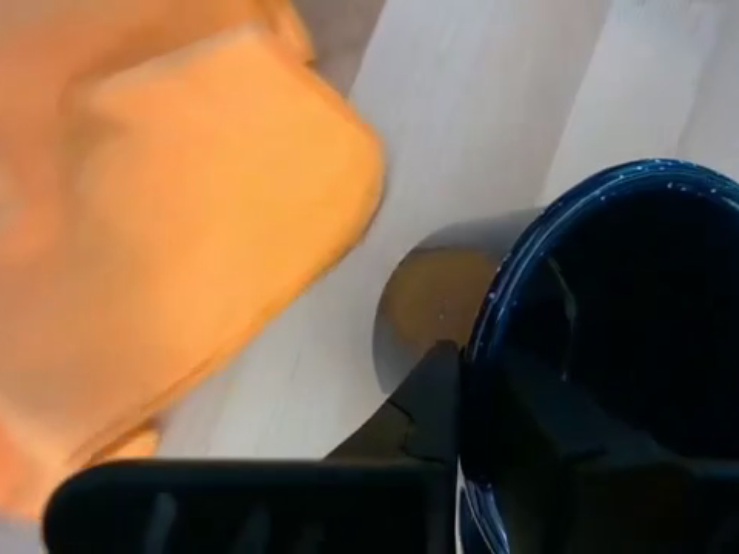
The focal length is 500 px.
Please tell me the depth of point [347, 303] as seen from the camera.
=> about 21.5 cm
Say whether point [337, 279] is located less than 50 cm from the camera that shot this. Yes or no?
=> yes
Distance of point [220, 253] from the lens?
=> about 21.1 cm
